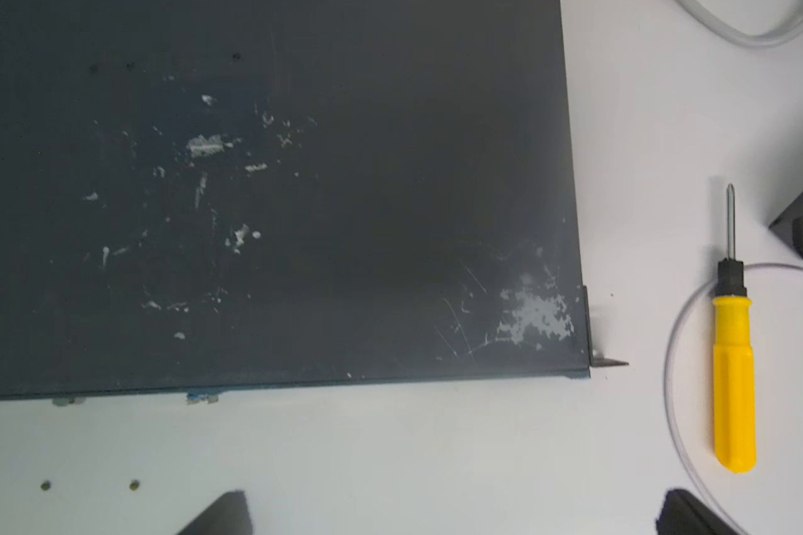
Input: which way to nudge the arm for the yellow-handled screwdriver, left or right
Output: right
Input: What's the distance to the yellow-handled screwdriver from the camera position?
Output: about 24.5 cm
